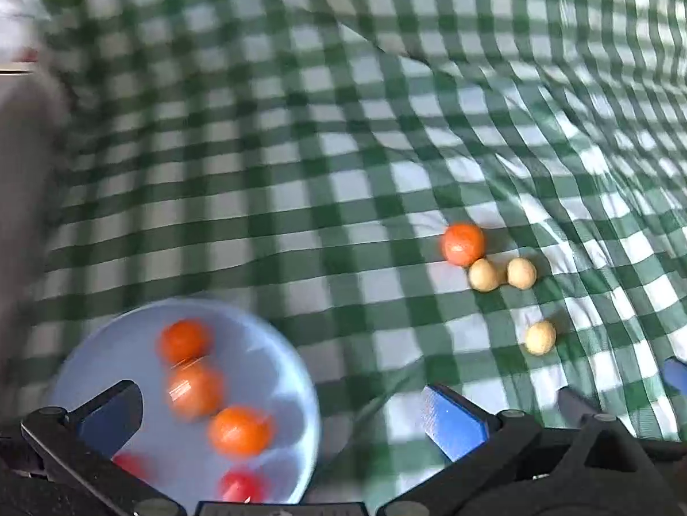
Suppose the planner mirrors the frame horizontally. Which side, left or right, holds the orange @ <240, 431>? -> right
Would rotating the camera to the right push the orange @ <240, 431> further from the centre of view? -> yes
